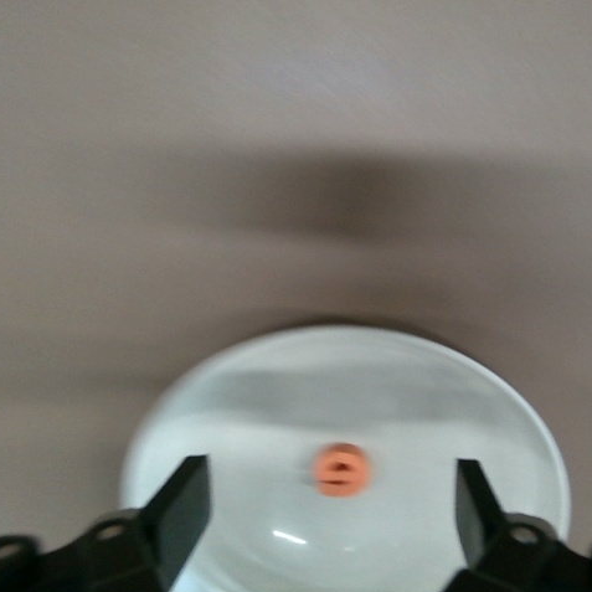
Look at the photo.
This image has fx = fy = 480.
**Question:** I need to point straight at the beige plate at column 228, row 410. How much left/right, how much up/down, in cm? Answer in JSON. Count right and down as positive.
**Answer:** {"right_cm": -5.2, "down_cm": -0.3}

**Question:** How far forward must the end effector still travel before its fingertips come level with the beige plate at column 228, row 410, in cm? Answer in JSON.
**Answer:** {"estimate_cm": 5.5}

